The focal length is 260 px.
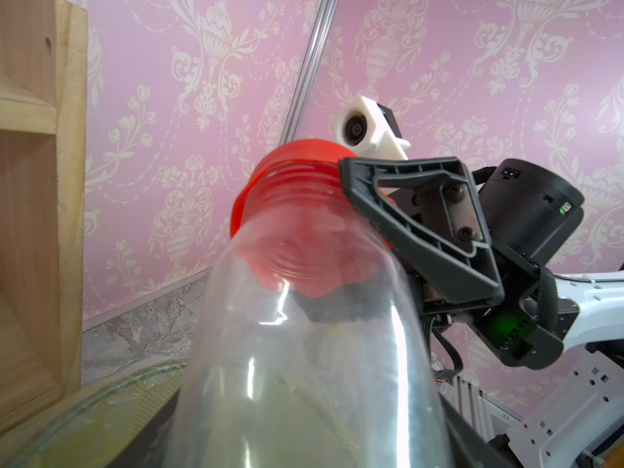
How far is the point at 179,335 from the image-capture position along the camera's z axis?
0.556 meters

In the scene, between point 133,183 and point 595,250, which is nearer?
point 133,183

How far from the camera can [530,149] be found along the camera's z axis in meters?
0.601

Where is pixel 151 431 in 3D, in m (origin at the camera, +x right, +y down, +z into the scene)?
(-0.040, 0.046, 0.065)

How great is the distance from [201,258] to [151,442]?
751mm

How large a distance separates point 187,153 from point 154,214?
141 mm

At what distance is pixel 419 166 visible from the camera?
118mm

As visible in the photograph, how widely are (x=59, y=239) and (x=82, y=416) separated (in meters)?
0.108

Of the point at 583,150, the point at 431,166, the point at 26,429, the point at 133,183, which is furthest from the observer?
the point at 583,150

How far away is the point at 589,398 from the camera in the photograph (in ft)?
1.158

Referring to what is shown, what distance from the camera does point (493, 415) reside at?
68.4 centimetres

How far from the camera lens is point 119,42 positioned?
1.233 feet

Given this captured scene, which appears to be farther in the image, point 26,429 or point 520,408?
point 520,408

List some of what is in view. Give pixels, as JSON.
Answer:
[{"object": "clear jar", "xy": [299, 385]}]

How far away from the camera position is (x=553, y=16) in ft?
1.789

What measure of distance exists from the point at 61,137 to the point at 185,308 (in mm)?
547

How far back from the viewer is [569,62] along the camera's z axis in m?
0.548

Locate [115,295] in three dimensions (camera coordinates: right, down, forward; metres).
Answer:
(-0.427, 0.125, 0.561)
